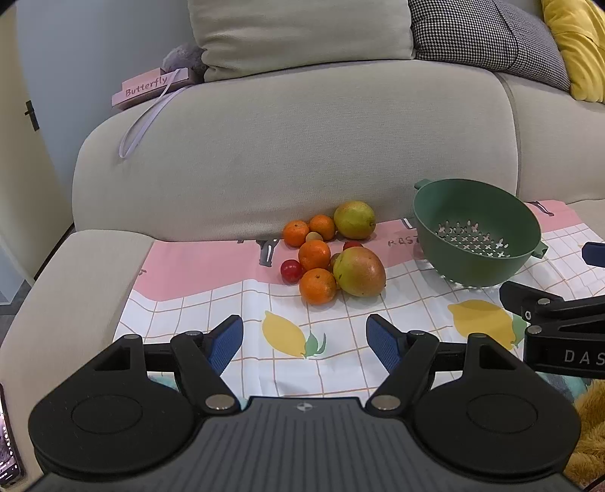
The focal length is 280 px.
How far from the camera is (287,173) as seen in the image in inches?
17.39

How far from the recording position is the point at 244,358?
27.8 cm

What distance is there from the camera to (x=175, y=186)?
1.449 feet

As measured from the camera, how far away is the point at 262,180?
1.458 ft

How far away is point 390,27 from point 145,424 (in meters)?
0.597

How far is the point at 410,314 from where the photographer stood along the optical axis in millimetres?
317

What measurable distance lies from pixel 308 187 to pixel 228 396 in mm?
413

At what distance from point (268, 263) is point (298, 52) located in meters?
0.360

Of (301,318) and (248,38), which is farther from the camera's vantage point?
(248,38)

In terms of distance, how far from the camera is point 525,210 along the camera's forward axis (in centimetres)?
32.6

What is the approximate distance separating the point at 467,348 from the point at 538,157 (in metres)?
0.617

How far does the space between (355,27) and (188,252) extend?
49.2 cm

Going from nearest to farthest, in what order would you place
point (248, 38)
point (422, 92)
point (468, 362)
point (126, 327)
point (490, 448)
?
point (490, 448)
point (468, 362)
point (126, 327)
point (248, 38)
point (422, 92)

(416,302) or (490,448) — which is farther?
(416,302)

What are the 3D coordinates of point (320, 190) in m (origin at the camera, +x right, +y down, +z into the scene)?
(0.022, -0.100, 0.454)

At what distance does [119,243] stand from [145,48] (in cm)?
45.6

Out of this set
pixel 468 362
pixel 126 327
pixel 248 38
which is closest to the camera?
pixel 468 362

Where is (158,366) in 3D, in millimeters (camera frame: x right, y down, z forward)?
(-53, 41, 85)

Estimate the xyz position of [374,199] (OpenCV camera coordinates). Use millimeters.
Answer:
(114, -88, 462)

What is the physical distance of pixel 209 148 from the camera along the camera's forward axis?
424mm

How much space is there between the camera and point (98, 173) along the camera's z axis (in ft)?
1.395

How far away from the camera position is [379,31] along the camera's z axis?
385 mm

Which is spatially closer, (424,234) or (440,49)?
(424,234)
